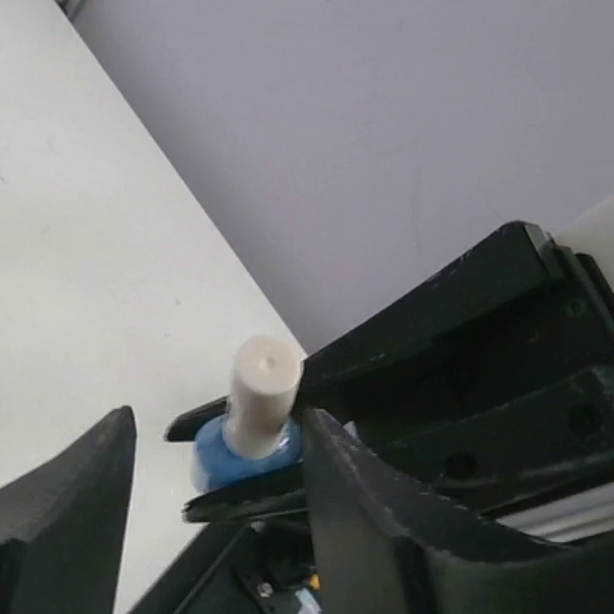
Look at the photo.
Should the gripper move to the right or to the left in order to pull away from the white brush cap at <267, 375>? left
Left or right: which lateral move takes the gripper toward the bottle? right
